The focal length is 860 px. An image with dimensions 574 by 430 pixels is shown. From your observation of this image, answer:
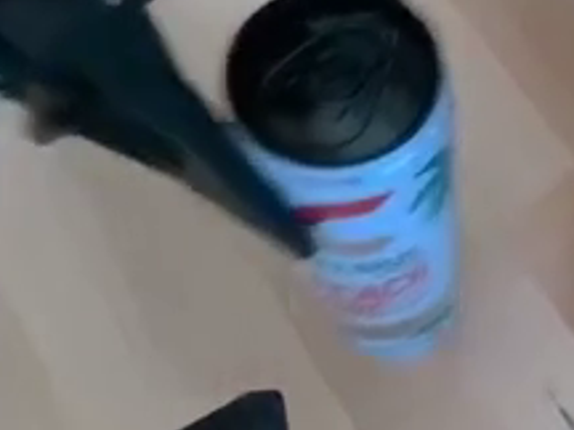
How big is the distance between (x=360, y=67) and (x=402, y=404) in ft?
0.524

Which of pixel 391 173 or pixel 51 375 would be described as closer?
pixel 391 173

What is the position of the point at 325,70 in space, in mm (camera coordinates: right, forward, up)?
(11, 222, 36)

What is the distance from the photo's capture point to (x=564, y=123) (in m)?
0.369

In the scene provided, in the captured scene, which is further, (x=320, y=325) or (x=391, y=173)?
(x=320, y=325)

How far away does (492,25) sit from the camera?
39.9 centimetres

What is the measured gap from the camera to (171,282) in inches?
14.97

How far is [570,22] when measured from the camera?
39.0cm

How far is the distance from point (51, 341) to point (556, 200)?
21.6 centimetres

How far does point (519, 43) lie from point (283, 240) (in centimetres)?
20.8

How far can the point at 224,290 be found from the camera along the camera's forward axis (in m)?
0.373

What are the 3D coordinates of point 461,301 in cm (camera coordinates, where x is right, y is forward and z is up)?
(7.0, 34.5, -3.5)

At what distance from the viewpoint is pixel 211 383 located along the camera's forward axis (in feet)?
1.169

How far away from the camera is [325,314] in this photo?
1.172ft

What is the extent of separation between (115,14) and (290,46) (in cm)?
4.2

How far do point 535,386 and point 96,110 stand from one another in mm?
191

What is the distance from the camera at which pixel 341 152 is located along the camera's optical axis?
8.29 inches

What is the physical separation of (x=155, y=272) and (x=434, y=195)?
0.180m

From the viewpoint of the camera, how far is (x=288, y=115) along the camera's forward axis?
219mm

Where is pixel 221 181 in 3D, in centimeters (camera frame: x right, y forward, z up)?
(-1.5, 22.6, 0.8)
